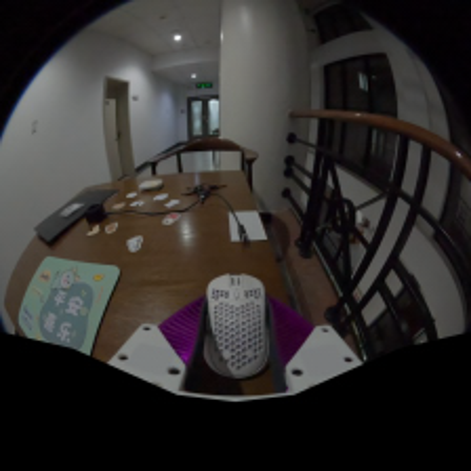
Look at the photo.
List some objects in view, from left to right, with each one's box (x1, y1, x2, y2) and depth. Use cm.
1. small sticker: [105, 223, 118, 233]; 33.2 cm
2. small sticker: [126, 236, 143, 252]; 28.8 cm
3. white round object: [139, 179, 164, 191]; 50.2 cm
4. wooden chair: [149, 137, 259, 189]; 117.9 cm
5. small sticker: [162, 212, 181, 225]; 36.0 cm
6. white paper sheet: [229, 210, 267, 242]; 36.2 cm

